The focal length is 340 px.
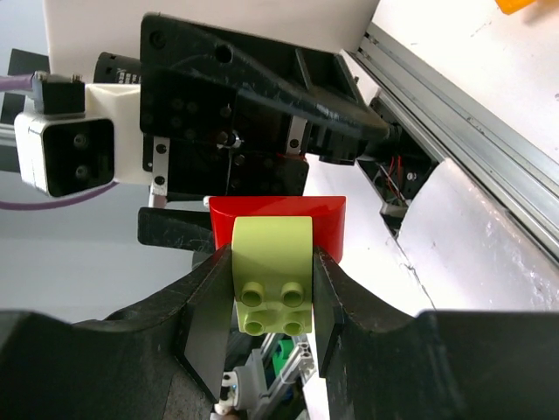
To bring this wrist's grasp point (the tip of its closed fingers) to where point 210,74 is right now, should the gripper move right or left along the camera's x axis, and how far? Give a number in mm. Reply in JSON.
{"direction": "left", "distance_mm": 29}

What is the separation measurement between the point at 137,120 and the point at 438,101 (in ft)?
1.337

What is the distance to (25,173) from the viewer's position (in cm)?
17.9

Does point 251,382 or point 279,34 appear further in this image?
point 251,382

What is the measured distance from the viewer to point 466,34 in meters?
0.423

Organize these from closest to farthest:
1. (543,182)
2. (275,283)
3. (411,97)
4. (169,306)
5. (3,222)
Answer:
(169,306), (275,283), (543,182), (411,97), (3,222)

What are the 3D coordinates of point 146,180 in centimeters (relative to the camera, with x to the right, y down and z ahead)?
(-8.7, -1.7, 21.1)

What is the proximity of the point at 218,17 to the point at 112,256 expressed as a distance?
2.401 m

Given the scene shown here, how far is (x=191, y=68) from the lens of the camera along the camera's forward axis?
15.9cm

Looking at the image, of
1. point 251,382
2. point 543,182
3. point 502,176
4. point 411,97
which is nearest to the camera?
point 543,182

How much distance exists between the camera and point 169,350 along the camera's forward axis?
0.217 feet

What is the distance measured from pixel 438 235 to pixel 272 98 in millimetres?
363

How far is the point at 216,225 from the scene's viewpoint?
15.3cm

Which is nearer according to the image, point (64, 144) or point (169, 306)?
point (169, 306)

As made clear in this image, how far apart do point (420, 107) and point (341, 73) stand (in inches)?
14.80

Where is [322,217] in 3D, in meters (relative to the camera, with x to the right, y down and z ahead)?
(0.015, 0.004, 0.143)

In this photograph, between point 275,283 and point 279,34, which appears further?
point 279,34

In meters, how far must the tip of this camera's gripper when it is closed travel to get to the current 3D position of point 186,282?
0.056

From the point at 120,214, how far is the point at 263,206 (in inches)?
116.26

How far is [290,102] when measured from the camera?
14.3cm

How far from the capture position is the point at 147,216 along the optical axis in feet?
0.645

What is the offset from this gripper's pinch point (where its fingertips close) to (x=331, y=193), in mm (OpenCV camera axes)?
(99, -48, 574)

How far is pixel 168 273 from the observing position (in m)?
2.666

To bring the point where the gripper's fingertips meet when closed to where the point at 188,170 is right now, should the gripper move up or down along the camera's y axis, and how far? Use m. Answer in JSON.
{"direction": "up", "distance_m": 0.042}

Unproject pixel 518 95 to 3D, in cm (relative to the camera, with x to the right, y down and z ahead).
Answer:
(24.2, -11.7, 35.4)

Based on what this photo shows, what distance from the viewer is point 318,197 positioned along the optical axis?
15.4 centimetres

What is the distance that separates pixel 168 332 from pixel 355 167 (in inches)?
23.73
